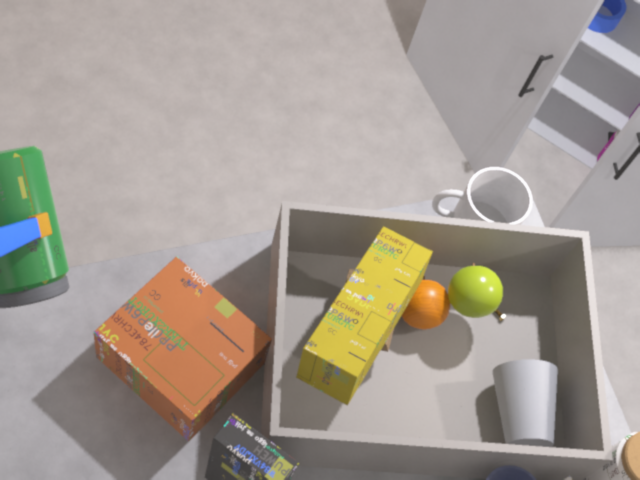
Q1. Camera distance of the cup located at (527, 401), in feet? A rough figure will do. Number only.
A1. 4

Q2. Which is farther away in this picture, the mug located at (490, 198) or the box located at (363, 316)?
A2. mug

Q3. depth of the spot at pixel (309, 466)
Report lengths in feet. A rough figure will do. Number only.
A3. 4

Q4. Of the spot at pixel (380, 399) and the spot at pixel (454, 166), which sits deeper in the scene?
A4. spot at pixel (454, 166)

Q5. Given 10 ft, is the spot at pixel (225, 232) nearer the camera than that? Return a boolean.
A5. true

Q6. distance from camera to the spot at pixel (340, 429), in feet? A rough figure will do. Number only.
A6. 4

